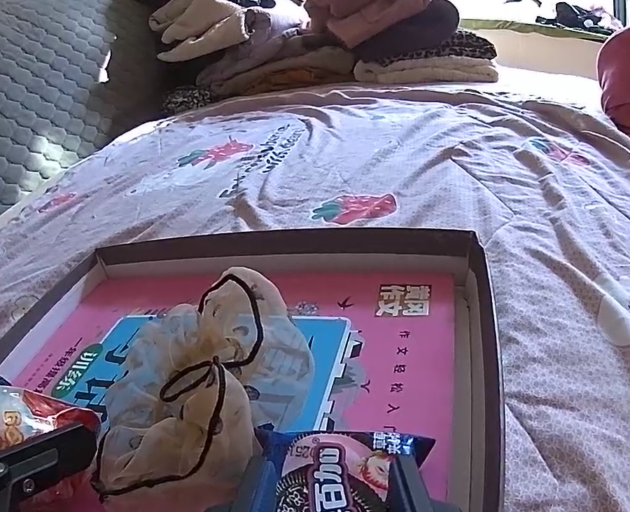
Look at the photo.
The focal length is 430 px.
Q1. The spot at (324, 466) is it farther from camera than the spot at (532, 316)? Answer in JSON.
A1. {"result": false}

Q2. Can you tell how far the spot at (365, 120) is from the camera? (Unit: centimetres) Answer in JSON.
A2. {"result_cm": 63.8}

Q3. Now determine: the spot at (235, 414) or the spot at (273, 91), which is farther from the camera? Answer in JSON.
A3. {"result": "spot at (273, 91)"}

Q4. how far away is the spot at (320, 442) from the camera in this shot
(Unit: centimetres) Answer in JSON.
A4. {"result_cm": 13.5}

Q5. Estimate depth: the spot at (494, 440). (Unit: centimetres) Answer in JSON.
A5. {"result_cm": 12.6}

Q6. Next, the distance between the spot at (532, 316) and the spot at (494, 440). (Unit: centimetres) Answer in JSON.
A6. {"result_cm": 11.9}

